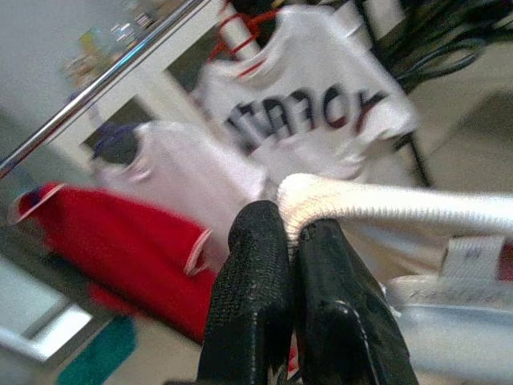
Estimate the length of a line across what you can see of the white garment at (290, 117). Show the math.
Actual span ≈ 34.6 cm
Edge pixels: (247, 153), (370, 54)
Span in pixels = √((370 - 247)² + (153 - 54)²) = 158 px
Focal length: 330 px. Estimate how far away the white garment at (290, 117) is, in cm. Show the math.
Distance from the camera = focal length · actual span / span in pixels = 330 · 34.6 / 158 = 72.3 cm
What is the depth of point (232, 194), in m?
0.61
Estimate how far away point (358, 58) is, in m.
0.57
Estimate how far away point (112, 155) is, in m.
0.63
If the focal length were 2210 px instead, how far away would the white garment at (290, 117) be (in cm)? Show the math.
Distance from the camera = focal length · actual span / span in pixels = 2210 · 34.6 / 158 = 484.0 cm
